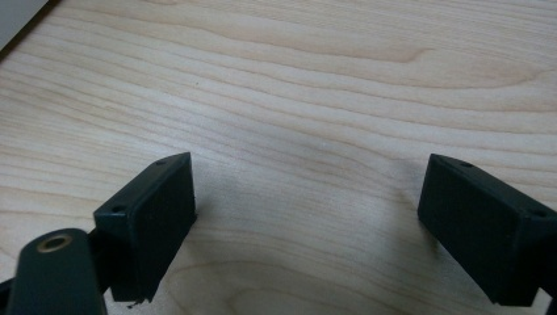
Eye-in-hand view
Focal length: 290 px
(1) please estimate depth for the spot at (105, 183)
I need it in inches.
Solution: 4
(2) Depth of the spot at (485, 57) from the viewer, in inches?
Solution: 5
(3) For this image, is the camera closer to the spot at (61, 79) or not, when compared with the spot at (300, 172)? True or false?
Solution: False
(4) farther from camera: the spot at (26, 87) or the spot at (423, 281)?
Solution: spot at (26, 87)
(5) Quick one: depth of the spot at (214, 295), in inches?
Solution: 3
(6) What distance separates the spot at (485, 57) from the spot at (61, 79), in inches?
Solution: 8
